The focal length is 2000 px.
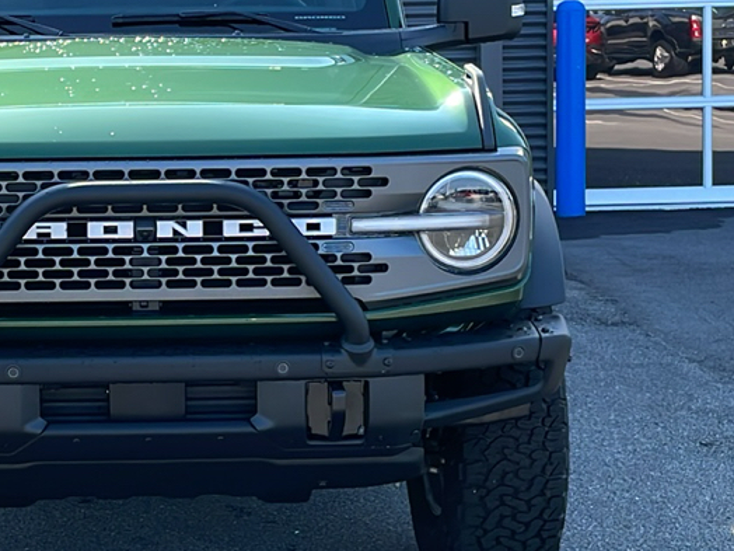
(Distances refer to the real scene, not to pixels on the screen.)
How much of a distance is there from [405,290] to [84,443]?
77 cm

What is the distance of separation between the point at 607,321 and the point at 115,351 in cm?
536

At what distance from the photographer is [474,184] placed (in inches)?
174

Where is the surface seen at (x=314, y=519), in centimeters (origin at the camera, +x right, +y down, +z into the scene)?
(-15, 71, 586)

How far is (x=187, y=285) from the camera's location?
430cm

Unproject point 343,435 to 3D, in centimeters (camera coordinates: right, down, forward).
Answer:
(-5, 34, 429)

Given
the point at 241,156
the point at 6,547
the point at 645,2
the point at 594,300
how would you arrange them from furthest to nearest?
the point at 645,2, the point at 594,300, the point at 6,547, the point at 241,156

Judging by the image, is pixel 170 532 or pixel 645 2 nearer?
pixel 170 532

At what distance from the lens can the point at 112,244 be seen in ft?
13.9

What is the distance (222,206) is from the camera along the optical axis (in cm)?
427

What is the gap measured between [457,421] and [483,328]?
24 centimetres

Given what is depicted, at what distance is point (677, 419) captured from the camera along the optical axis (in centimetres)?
727

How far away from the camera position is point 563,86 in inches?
517

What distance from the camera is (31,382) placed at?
13.6ft

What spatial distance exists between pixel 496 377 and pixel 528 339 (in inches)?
6.4

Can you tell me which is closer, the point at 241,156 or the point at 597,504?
the point at 241,156

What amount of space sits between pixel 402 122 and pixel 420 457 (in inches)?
29.0

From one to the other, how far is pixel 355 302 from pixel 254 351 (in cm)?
24

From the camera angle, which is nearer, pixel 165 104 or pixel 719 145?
pixel 165 104

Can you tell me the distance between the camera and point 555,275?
4662 millimetres

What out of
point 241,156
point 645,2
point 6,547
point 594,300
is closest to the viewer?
point 241,156

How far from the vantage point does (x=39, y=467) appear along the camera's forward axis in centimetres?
423

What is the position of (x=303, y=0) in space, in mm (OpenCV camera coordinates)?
(-181, -785, 5720)
